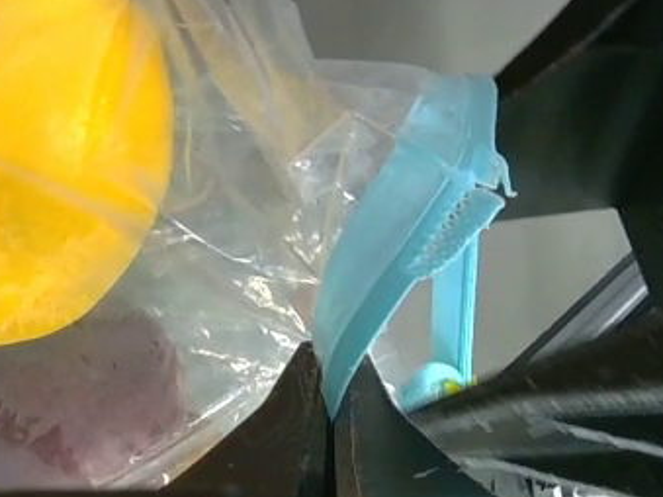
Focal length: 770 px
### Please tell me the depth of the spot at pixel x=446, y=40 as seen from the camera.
~299 mm.

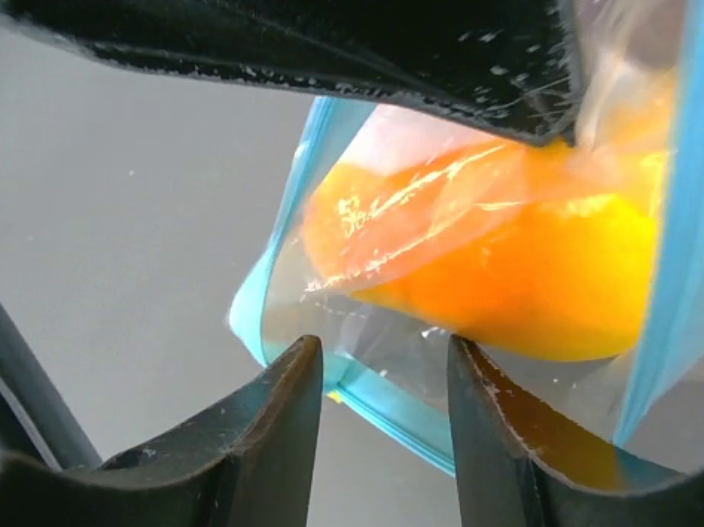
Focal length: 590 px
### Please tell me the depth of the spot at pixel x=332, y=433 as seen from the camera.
~212 mm.

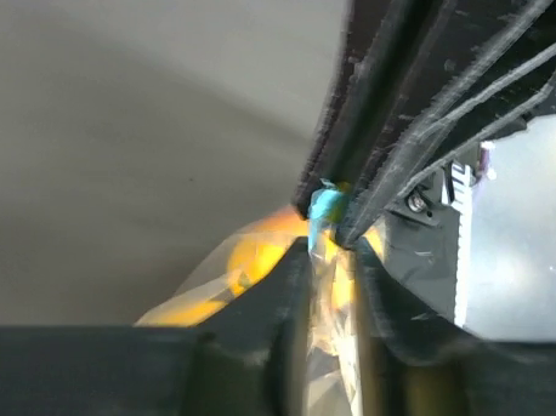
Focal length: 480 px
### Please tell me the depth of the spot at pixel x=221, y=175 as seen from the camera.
~326 mm.

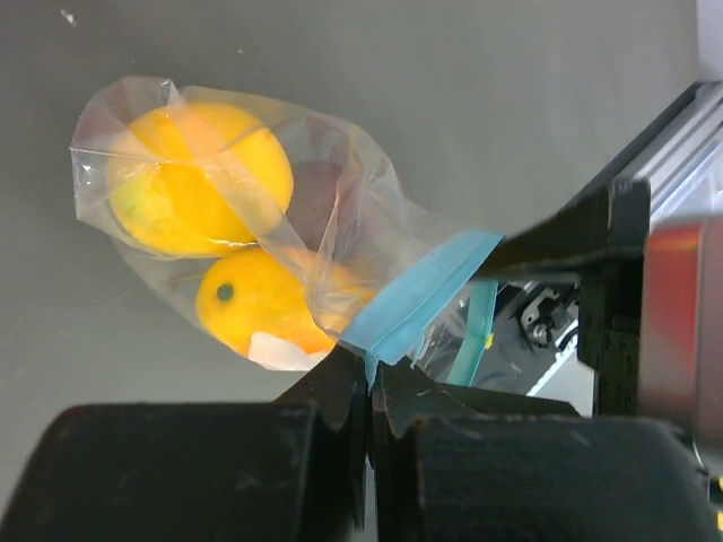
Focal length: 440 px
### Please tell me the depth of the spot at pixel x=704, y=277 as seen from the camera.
~107 mm.

